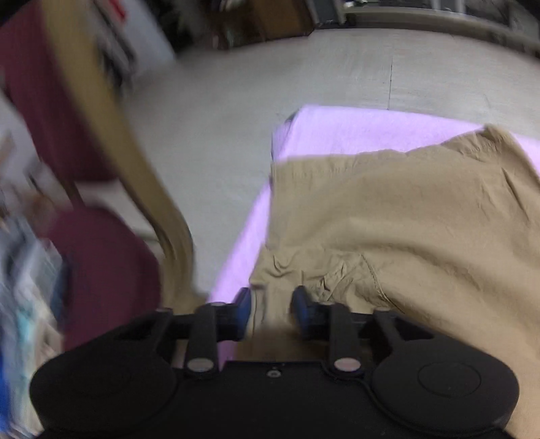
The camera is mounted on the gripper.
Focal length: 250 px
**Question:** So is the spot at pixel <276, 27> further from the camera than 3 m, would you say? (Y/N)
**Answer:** N.

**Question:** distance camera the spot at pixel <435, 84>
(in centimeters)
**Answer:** 76.5 cm.

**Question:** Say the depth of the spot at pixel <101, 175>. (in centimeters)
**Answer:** 16.6 cm.

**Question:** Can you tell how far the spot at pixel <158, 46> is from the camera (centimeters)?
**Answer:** 205.6 cm.

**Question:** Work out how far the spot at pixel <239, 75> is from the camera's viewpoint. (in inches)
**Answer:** 49.5 in.

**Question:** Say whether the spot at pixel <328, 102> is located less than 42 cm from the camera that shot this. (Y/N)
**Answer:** N.

